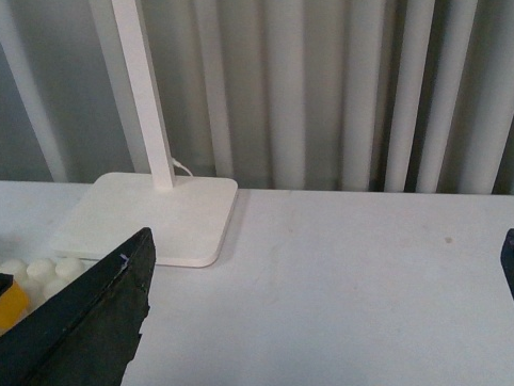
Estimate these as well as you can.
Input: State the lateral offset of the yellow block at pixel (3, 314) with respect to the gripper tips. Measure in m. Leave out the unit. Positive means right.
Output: -0.260
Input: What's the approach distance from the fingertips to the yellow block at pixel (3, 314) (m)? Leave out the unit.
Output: 0.172
